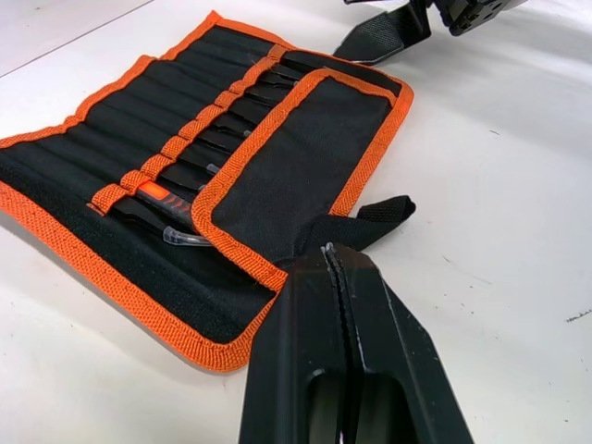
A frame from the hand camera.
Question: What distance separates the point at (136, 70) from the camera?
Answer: I'd say 23.4 cm.

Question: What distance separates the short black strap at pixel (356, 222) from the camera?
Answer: I'd say 16.5 cm.

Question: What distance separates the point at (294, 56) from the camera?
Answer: I'd say 24.3 cm.

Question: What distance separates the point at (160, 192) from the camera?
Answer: I'd say 17.0 cm.

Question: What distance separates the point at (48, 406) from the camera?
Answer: I'd say 12.6 cm.

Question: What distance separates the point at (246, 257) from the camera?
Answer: I'd say 15.1 cm.

